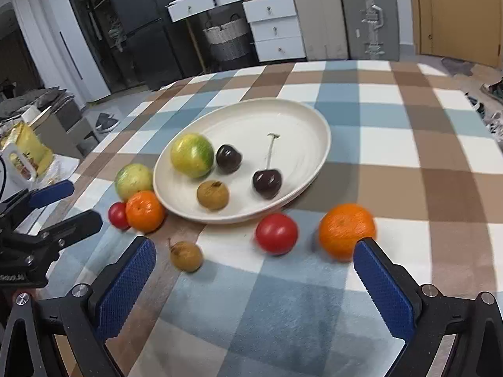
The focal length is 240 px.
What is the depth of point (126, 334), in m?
0.15
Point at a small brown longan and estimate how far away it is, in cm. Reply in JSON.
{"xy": [185, 255], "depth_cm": 17.3}
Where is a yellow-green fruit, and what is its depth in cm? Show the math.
Position in the image: (191, 155)
Edges: (191, 132), (191, 178)
Span in pixels = 178 - 132 = 46 px
Real span ≈ 4.8 cm
Distance = focal length * real span / span in pixels = 240 * 4.8 / 46 = 25.0 cm
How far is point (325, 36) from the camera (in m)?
1.34
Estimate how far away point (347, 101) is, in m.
0.32
